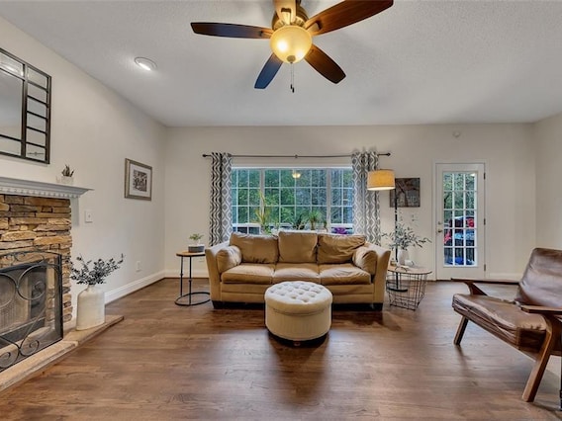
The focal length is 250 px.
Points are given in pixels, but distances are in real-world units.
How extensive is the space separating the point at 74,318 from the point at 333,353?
104 inches

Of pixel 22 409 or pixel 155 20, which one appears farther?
pixel 155 20

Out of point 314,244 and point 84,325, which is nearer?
point 84,325

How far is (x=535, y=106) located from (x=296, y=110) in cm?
340

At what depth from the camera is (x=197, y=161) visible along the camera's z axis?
4582mm

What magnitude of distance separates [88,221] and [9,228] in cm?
84

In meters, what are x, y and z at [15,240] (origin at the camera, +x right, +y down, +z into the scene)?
(-2.17, 0.25, 2.18)

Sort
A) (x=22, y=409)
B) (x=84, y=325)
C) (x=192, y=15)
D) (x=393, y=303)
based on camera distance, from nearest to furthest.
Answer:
(x=22, y=409) → (x=192, y=15) → (x=84, y=325) → (x=393, y=303)

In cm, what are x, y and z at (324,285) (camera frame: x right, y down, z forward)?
(51, 87, 291)

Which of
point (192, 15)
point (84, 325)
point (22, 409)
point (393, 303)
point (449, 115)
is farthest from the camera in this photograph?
point (449, 115)

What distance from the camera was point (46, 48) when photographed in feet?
8.19

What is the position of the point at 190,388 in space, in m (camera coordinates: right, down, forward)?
(-0.59, 1.18, 1.69)

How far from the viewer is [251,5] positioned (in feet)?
6.15

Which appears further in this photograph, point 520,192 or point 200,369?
point 520,192

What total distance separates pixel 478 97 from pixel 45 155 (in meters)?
4.96

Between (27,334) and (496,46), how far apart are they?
4.73 meters

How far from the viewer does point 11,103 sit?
7.18ft

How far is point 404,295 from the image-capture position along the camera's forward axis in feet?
11.1

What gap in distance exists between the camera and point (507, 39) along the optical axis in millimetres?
2090

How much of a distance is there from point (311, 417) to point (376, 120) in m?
4.01

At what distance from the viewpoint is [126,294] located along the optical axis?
11.7 feet

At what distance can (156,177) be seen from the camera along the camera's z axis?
4.38 m

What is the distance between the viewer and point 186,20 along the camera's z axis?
2055 mm
